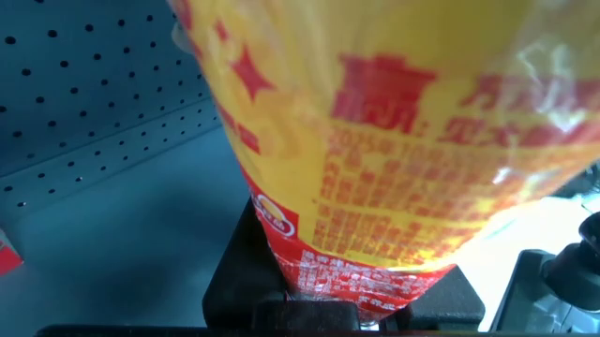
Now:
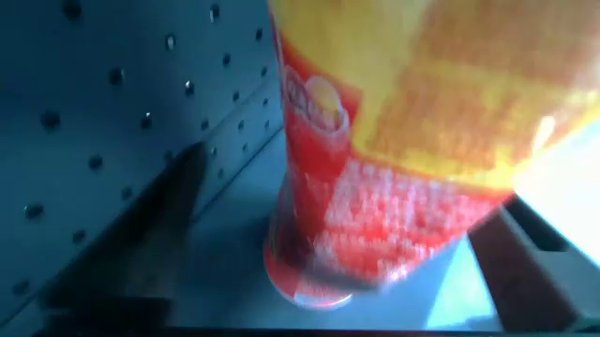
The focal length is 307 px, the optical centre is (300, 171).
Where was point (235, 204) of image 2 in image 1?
[183, 152]
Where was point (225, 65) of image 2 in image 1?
[196, 79]
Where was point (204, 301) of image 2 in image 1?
[153, 186]
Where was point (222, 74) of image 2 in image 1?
[194, 82]
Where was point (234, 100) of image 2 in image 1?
[197, 97]
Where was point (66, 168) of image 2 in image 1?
[123, 94]
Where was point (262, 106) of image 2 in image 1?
[211, 106]
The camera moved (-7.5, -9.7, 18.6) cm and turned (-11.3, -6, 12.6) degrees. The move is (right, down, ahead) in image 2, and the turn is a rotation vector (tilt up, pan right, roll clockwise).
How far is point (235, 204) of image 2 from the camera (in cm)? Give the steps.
In image 1: (183, 152)
Lens distortion: small
Corrected for the turn = (183, 152) rotated by (11.3, 6, -12.6) degrees = (208, 115)
Shift in y = 115 − 204 = -89 px
Pixels from centre = 115 − 171 = -56 px
Depth = (focal length × move down − pixels from centre × move ahead) ÷ shift = (307 × (-9.7) − (-56) × 18.6) ÷ (-89) = (-2977.9 − (-1041.6)) ÷ (-89) = -1936.3 ÷ (-89) = 21.8 cm
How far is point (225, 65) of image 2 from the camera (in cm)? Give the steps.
In image 1: (196, 79)
Lens distortion: small
Corrected for the turn = (196, 79) rotated by (11.3, 6, -12.6) degrees = (199, 36)
Shift in y = 36 − 65 = -29 px
Pixels from centre = 36 − 171 = -135 px
Depth = (focal length × move down − pixels from centre × move ahead) ÷ shift = (307 × (-9.7) − (-135) × 18.6) ÷ (-29) = (-2977.9 − (-2511)) ÷ (-29) = -466.9 ÷ (-29) = 16.1 cm
